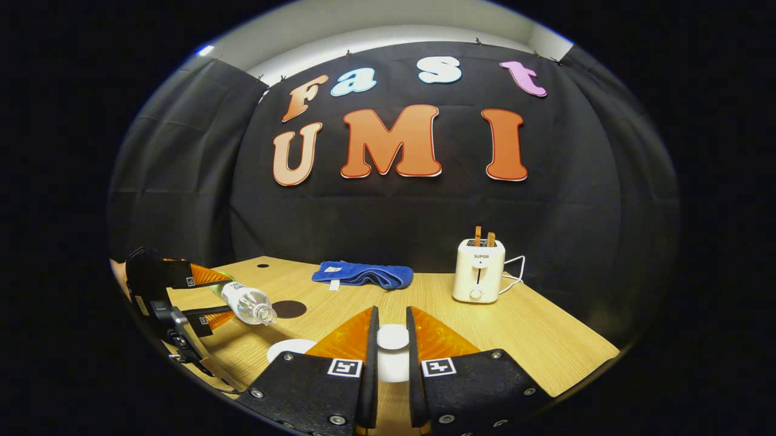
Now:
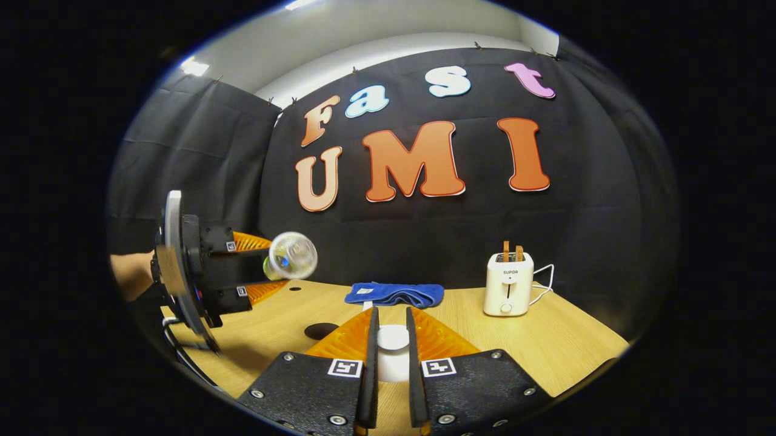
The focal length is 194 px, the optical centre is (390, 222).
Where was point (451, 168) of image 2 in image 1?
[430, 149]
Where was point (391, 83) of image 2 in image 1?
[382, 66]
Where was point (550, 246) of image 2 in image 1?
[522, 236]
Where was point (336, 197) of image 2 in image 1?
[310, 171]
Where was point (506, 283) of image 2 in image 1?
[476, 267]
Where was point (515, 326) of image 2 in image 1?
[484, 314]
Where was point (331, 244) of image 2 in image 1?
[300, 219]
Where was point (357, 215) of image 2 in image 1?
[330, 190]
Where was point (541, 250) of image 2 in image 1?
[512, 240]
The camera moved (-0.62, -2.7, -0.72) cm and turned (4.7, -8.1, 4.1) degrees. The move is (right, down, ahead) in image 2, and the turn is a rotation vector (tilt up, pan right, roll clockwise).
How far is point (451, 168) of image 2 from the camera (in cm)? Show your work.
Match in image 1: (430, 149)
Lens distortion: too large to triangulate
Estimated depth ≈ 58.7 cm
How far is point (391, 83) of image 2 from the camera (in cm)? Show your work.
Match in image 1: (382, 66)
Lens distortion: too large to triangulate
Estimated depth ≈ 68.1 cm
